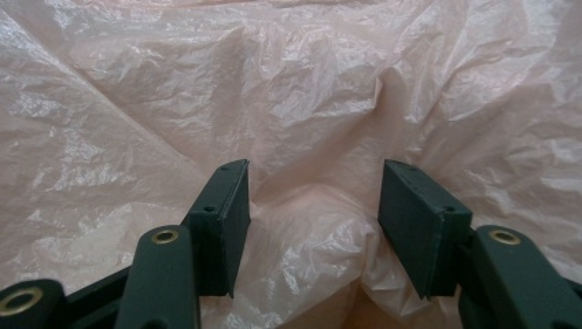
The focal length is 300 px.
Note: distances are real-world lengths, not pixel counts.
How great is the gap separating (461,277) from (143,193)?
0.15m

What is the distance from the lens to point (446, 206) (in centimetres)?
7.4

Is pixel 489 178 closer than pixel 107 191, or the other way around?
pixel 489 178

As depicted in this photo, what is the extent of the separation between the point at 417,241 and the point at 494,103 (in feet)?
0.18

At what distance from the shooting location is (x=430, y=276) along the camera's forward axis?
7.6cm

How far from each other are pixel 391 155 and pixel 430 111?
2.3 centimetres

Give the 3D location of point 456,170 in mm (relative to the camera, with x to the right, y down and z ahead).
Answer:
(63, 2, 112)

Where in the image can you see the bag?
(288, 103)

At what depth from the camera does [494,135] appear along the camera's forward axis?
10.2 cm

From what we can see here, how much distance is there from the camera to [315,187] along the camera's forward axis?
150mm

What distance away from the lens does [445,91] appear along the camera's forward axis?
10.8 cm

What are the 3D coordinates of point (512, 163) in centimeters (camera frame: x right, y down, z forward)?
(7.4, 0.0, 9.8)

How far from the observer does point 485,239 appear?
2.57 inches

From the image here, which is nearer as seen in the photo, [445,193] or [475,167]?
[445,193]

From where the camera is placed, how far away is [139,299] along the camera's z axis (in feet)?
0.17

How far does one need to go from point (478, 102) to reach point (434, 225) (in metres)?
0.05

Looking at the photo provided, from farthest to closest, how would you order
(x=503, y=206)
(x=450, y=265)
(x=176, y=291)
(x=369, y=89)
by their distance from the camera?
(x=369, y=89), (x=503, y=206), (x=450, y=265), (x=176, y=291)

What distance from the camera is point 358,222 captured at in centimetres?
10.9
